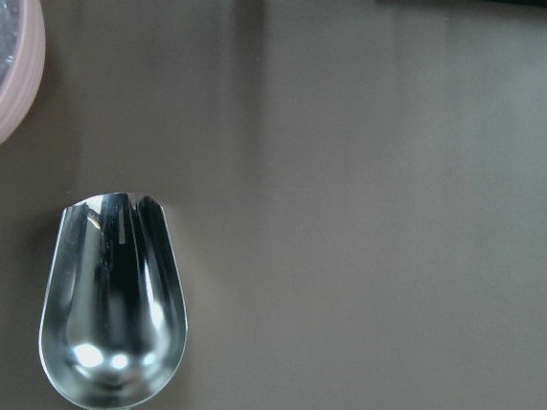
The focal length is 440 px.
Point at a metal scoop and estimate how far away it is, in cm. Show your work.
Location: (113, 328)
Edge pixels: (43, 314), (185, 337)
Size in pixels = √((185 - 43)² + (337 - 314)²) = 144 px
True size ≈ 9.7 cm
Distance = focal length · true size / size in pixels = 440 · 9.7 / 144 = 29.6 cm
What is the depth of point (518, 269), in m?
0.352
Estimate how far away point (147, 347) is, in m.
0.312
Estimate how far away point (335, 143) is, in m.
0.341
